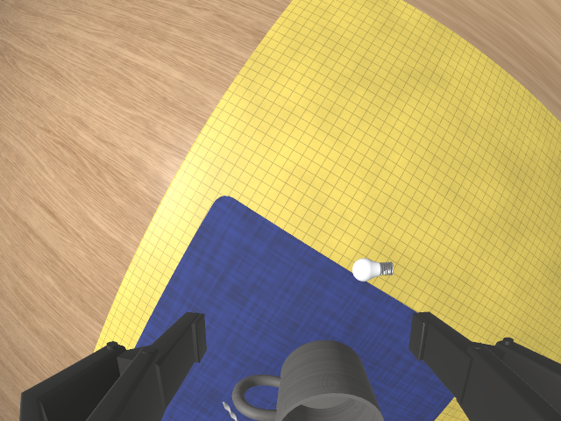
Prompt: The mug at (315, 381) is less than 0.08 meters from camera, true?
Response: No

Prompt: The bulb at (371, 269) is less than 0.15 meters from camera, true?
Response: No

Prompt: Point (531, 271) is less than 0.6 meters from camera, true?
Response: Yes

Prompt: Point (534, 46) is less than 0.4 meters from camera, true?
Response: Yes

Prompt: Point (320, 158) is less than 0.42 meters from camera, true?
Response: Yes

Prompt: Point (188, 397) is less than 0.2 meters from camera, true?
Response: No

